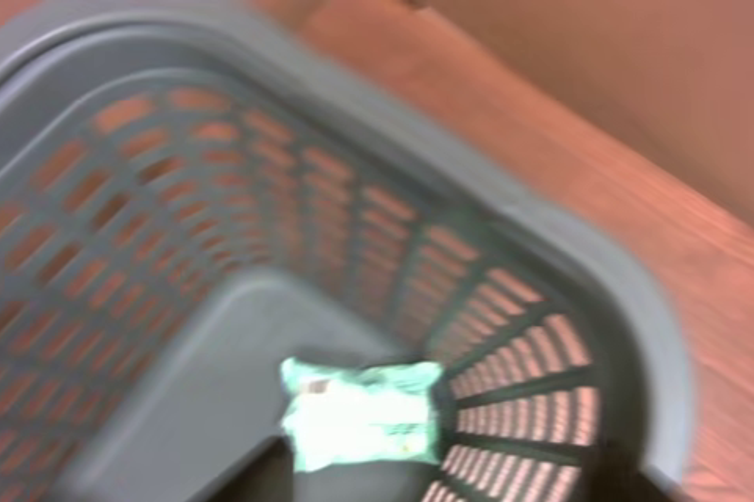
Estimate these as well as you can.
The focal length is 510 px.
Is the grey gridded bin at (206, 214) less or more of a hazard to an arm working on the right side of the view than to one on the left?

Less

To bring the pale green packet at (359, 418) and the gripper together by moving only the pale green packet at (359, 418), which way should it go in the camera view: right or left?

Right

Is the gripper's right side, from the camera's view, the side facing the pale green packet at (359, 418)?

No

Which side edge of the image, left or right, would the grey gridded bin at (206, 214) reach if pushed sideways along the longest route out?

Right

